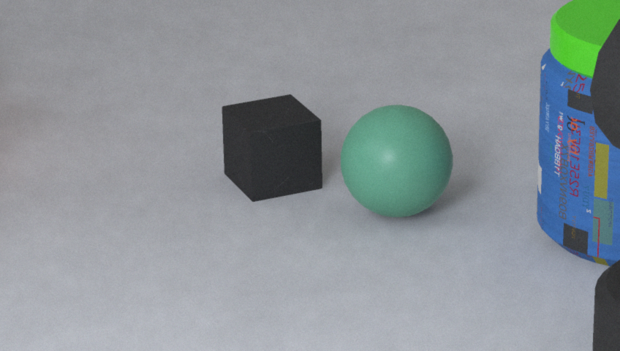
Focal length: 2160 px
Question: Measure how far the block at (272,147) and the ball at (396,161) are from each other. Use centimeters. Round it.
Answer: 7 cm

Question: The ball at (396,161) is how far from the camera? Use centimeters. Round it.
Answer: 92 cm

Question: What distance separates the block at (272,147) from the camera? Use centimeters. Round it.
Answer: 96 cm

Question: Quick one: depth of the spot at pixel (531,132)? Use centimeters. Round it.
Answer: 103 cm

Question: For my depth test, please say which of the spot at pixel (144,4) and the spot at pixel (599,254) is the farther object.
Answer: the spot at pixel (144,4)

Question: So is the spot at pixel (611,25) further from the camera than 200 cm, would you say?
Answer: no

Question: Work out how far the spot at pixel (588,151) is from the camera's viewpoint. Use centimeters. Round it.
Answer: 88 cm

